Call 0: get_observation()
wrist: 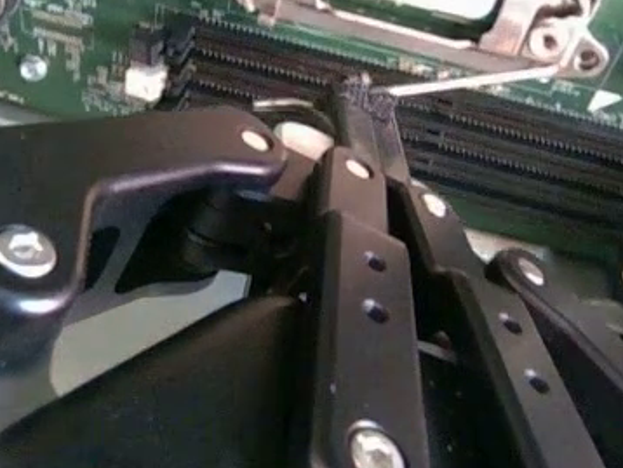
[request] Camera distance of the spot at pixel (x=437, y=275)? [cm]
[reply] 10.6 centimetres.
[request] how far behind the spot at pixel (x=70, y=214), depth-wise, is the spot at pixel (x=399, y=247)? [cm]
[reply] 2.1 centimetres.
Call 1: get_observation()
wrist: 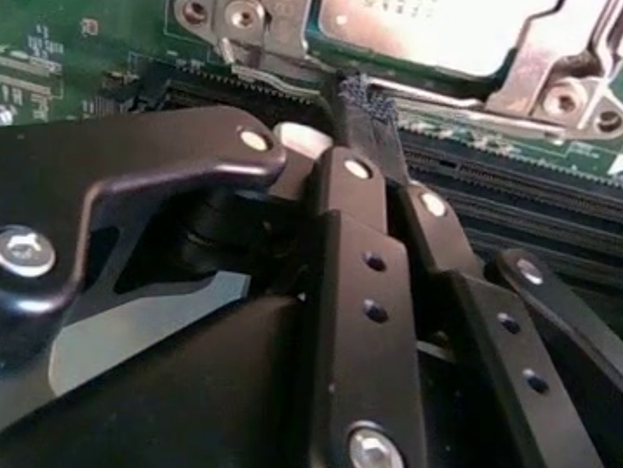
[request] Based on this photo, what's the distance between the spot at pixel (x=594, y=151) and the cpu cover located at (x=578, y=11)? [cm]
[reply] 3.9 centimetres.
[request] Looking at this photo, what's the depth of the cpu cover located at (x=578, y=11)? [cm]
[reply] 12.8 centimetres.
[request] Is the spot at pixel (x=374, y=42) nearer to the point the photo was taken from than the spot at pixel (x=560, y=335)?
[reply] No.
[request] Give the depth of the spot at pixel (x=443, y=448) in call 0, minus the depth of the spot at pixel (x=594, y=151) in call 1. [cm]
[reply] -7.6 centimetres.
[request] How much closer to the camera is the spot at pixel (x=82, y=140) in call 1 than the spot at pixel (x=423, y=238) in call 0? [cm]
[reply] 2.3 centimetres.
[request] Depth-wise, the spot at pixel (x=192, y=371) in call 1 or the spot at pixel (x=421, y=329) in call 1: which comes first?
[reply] The spot at pixel (x=192, y=371) in call 1.
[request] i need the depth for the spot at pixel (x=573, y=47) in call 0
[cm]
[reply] 16.1 centimetres.
